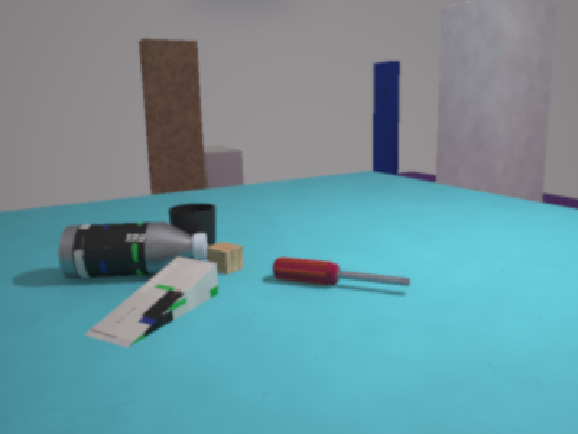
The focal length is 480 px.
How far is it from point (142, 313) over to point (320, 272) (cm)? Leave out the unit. 18.7
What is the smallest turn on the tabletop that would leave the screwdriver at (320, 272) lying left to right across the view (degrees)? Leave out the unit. 22
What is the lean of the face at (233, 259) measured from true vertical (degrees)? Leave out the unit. 0
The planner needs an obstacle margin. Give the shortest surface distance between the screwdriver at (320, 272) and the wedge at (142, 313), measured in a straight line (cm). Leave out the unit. 6.6
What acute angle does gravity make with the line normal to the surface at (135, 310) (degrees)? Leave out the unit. 15
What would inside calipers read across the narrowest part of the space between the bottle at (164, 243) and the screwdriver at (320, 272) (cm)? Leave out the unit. 8.6
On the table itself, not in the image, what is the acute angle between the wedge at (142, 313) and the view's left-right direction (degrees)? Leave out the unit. 61
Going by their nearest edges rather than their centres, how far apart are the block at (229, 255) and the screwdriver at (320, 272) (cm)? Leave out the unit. 5.2
